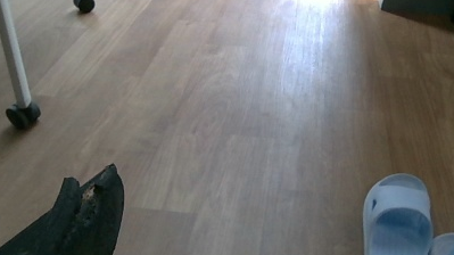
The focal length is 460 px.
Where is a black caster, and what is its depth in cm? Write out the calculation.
Pixel: (24, 117)
Endpoints: (11, 123), (36, 105)
Size in pixels = √((36 - 11)² + (123 - 105)²) = 31 px
Physical size ≈ 5.5 cm
Depth = focal length × physical size / size in pixels = 460 × 5.5 / 31 = 81.6 cm
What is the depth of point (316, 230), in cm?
69.0
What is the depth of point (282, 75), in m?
1.04
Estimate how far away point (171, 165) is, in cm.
79.4
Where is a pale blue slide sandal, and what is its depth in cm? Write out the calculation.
Pixel: (397, 228)
Endpoints: (364, 246), (429, 246)
Size in pixels = 429 - 364 = 65 px
Physical size ≈ 9.1 cm
Depth = focal length × physical size / size in pixels = 460 × 9.1 / 65 = 64.4 cm
